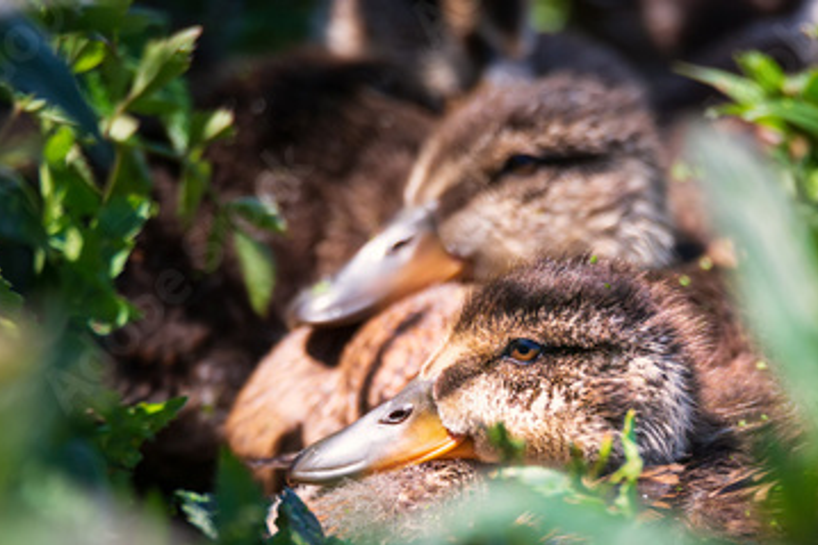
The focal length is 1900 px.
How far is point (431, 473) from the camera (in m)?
0.455
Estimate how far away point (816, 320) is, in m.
0.313
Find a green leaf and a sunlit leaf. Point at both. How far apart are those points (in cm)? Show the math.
Green leaf: at (775, 272), depth: about 31.6 cm
Sunlit leaf: at (256, 270), depth: about 50.8 cm
Gap in the image plane: about 11.2 cm
Depth gap = 50.8 - 31.6 = 19.2 cm
Distance = sqrt(gap in the image plane^2 + depth gap^2) = sqrt(11.2^2 + 19.2^2) = 22.2 cm
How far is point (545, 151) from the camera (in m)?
0.559
